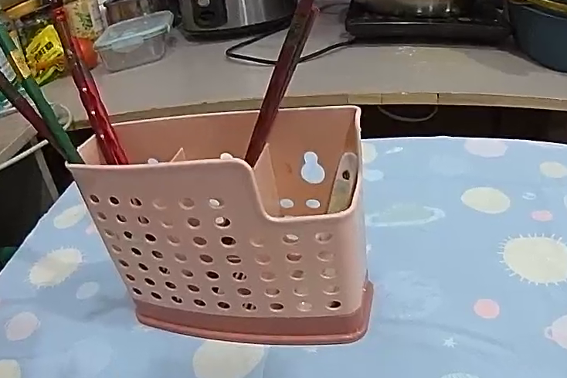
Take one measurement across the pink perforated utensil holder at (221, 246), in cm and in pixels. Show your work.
Actual size ≈ 15.9 cm
Edge pixels: (212, 114), (228, 339)
Size in pixels = √((228 - 212)² + (339 - 114)²) = 226 px
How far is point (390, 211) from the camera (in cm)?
43.6
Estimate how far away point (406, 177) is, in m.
0.479
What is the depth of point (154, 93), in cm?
66.0
